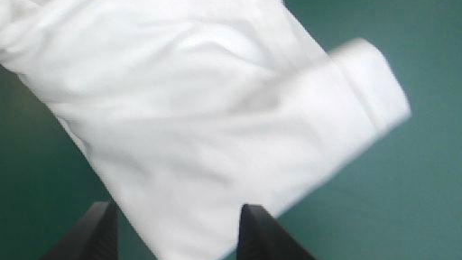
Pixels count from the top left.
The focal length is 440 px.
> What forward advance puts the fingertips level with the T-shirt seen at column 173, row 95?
The T-shirt seen at column 173, row 95: 169mm.
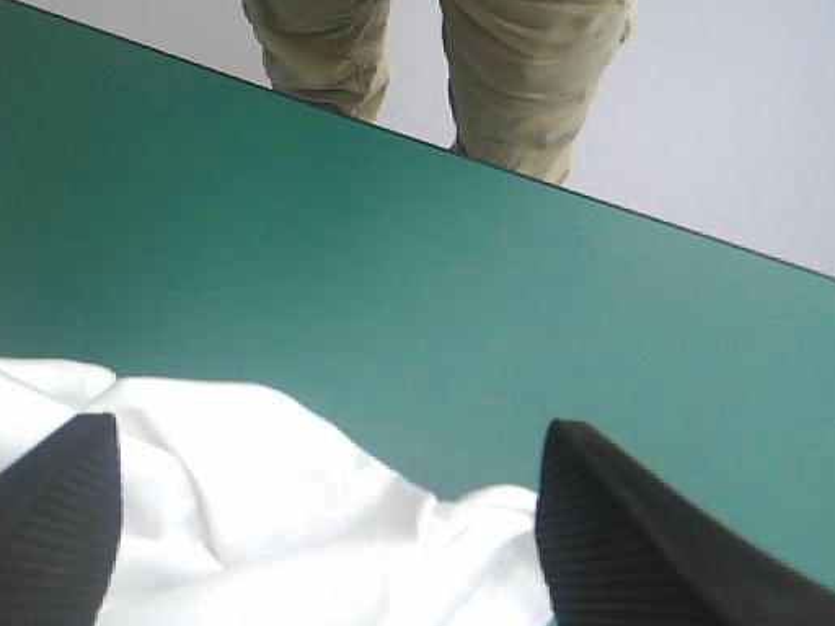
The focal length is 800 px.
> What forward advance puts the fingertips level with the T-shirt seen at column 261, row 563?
The T-shirt seen at column 261, row 563: 130mm.
